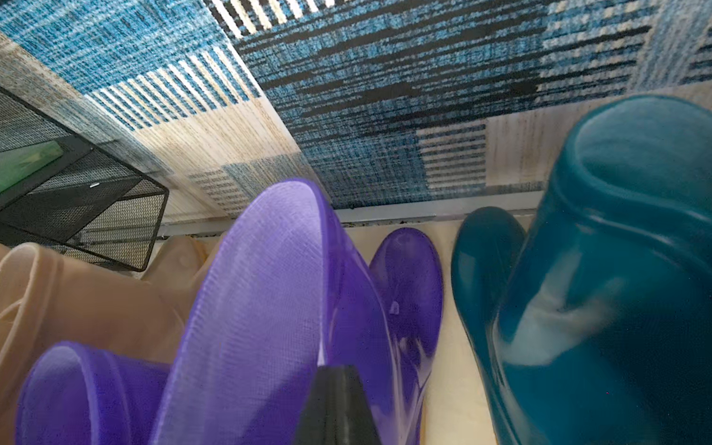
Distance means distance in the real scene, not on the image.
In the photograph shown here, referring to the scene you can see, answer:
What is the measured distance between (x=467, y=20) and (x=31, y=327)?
14.12 inches

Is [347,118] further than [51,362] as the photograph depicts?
Yes

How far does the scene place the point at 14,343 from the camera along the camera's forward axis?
0.178m

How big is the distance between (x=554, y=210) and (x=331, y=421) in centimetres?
10.7

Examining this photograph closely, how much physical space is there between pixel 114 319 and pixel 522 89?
1.299 ft

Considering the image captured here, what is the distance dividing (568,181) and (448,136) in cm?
25.3

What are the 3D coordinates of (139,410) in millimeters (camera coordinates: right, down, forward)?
(-81, 65, 118)

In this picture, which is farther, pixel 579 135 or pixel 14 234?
pixel 14 234

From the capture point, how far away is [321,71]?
29.8cm

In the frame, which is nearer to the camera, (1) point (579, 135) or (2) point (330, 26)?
(1) point (579, 135)

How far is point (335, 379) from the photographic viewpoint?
89 mm

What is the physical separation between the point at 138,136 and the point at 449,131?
391mm

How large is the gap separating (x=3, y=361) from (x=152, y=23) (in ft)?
0.848

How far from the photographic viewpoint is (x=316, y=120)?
1.156 feet

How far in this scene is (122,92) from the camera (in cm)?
33.8

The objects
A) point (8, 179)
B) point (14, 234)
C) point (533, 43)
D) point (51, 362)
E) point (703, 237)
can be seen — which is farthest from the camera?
point (8, 179)

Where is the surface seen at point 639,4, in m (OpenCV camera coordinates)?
(0.197, -0.142, 0.230)

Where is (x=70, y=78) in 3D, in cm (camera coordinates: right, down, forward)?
(-31.4, -14.7, 32.3)

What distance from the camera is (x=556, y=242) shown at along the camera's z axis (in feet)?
0.435

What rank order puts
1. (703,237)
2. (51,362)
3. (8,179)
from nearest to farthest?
(703,237), (51,362), (8,179)

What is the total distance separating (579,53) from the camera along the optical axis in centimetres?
26.3

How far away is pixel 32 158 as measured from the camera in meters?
0.355

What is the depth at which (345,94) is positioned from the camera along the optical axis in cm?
31.8
